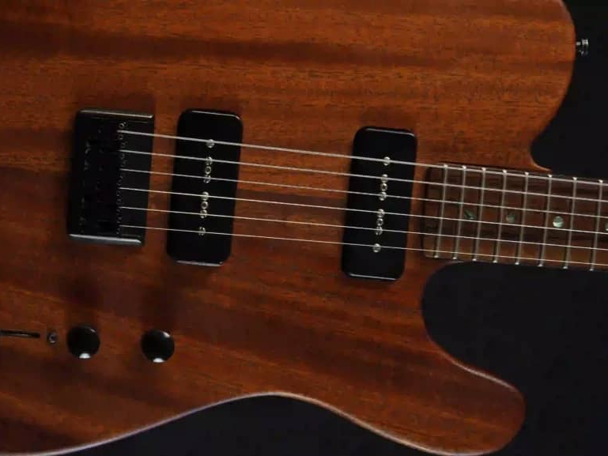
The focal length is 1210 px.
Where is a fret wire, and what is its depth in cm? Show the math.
Pixel: (459, 216)
Endpoints: (455, 259), (464, 165)
Apparent size = √((464 - 455)² + (259 - 165)²) = 94 px
True size ≈ 5.5 cm
Distance from the camera = focal length · true size / apparent size = 1210 · 5.5 / 94 = 70.8 cm
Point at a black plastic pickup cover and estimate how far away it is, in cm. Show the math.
Pixel: (205, 187)
Endpoints: (196, 263), (211, 111)
Apparent size = √((211 - 196)² + (263 - 111)²) = 153 px
True size ≈ 8.6 cm
Distance from the camera = focal length · true size / apparent size = 1210 · 8.6 / 153 = 68.0 cm
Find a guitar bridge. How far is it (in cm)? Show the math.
Pixel: (109, 177)
Endpoints: (106, 242), (114, 111)
Apparent size = √((114 - 106)² + (242 - 111)²) = 131 px
True size ≈ 7.3 cm
Distance from the camera = focal length · true size / apparent size = 1210 · 7.3 / 131 = 67.4 cm
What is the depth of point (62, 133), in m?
0.678
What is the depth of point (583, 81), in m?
0.888
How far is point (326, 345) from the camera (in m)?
0.701
